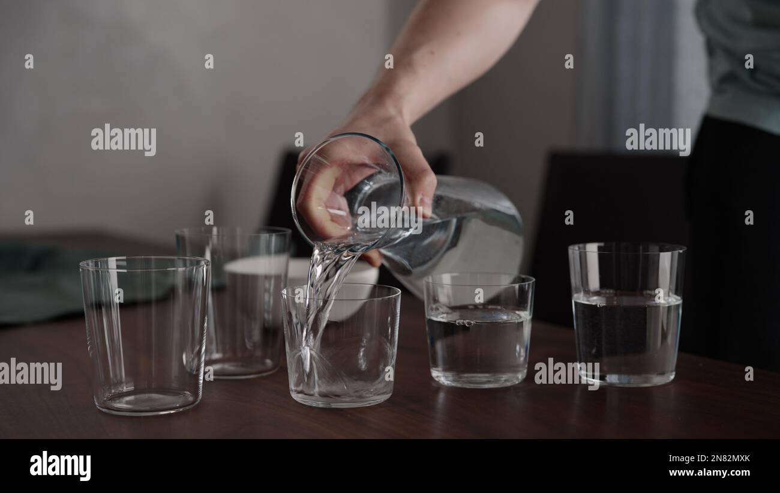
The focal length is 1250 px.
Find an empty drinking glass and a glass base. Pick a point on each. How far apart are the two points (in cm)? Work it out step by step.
Empty drinking glass: pixel (145, 331), depth ≈ 84.5 cm
Glass base: pixel (147, 402), depth ≈ 85.6 cm
Difference across the image ≈ 4.9 cm
Depth difference = 85.6 - 84.5 = 1.1 cm
Distance = √(difference across the image² + depth difference²) = √(4.9² + 1.1²) = 5.0 cm
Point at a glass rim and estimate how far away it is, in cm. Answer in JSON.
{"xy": [156, 269], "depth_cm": 84.6}
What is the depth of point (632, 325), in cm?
91.3
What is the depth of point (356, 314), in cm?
85.5
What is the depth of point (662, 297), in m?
0.923
